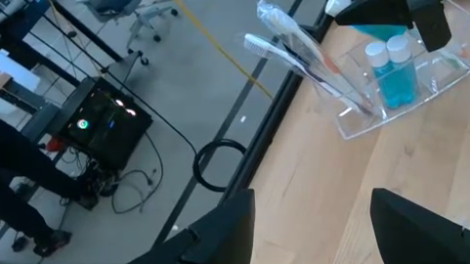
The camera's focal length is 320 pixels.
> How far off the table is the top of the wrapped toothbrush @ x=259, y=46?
about 15.9 cm
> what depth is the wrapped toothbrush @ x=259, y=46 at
about 35.6 cm
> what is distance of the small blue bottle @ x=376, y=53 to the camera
about 34.5 cm
